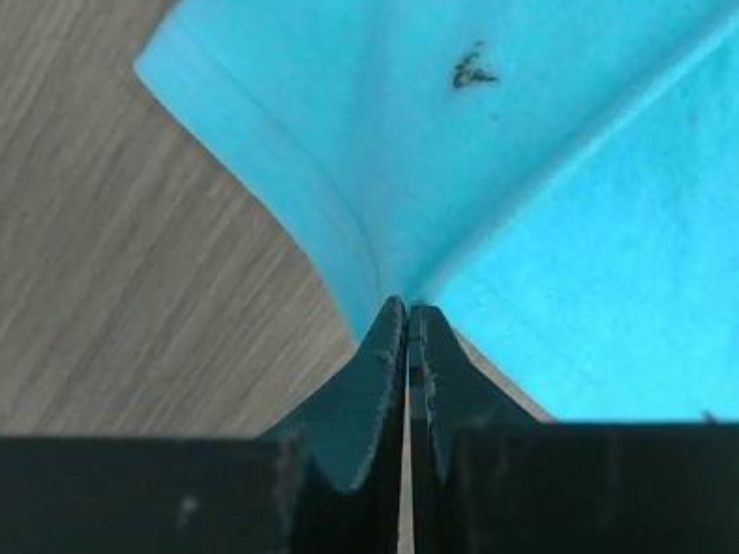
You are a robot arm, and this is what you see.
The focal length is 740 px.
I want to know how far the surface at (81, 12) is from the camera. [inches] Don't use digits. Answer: Eight inches.
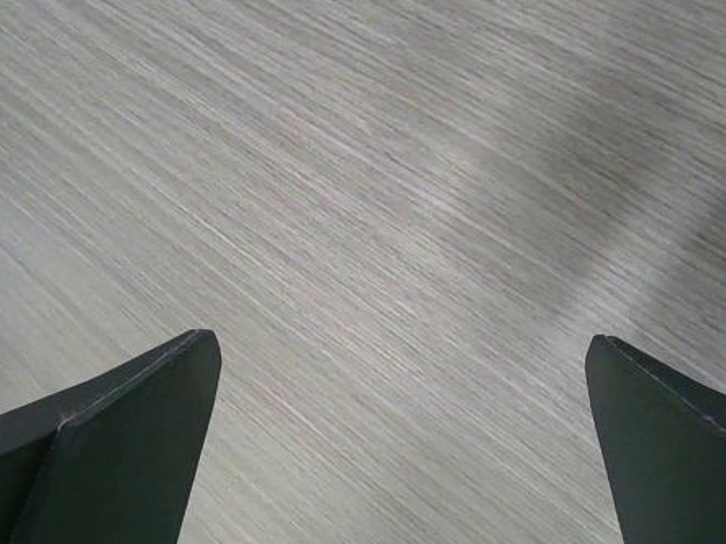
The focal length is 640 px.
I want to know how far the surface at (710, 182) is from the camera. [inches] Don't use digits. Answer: Seven inches.
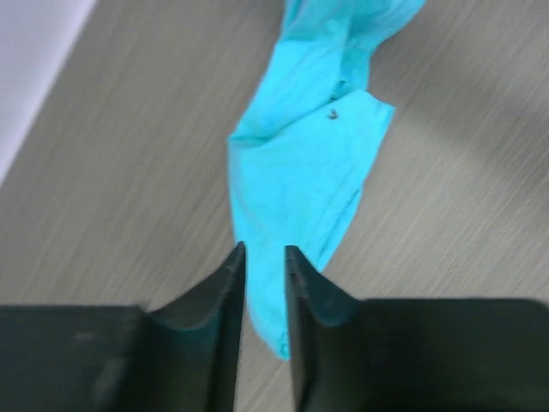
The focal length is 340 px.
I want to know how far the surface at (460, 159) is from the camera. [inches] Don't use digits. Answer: Fifteen inches.
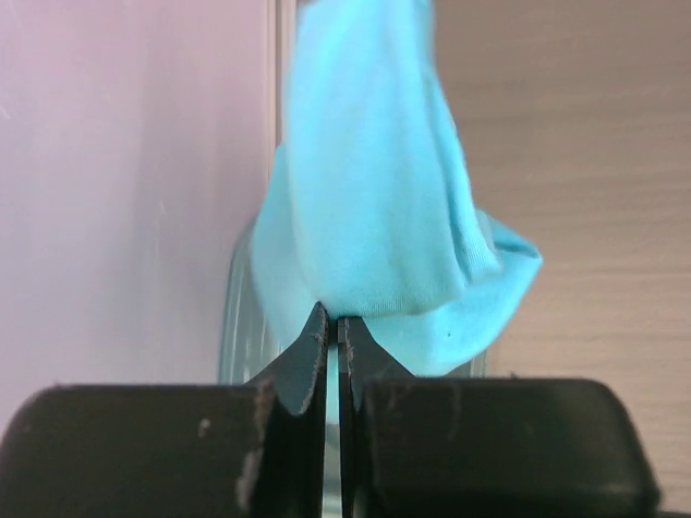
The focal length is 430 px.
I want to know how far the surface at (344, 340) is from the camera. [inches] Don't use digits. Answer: Four inches.
